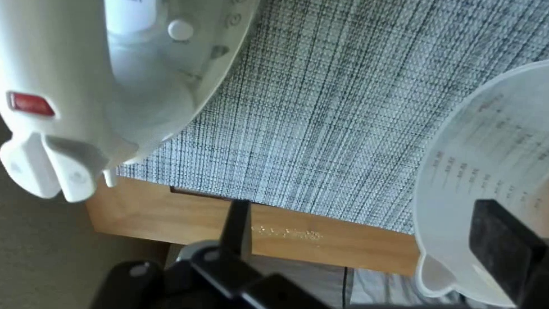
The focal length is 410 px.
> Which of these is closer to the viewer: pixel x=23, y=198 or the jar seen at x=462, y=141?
jar seen at x=462, y=141
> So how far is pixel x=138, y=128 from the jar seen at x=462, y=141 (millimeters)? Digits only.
201
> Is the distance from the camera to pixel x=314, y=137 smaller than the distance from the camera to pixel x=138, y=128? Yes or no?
No.
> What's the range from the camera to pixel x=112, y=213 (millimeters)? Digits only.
371
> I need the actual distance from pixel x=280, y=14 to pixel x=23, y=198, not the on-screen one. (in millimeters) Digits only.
332
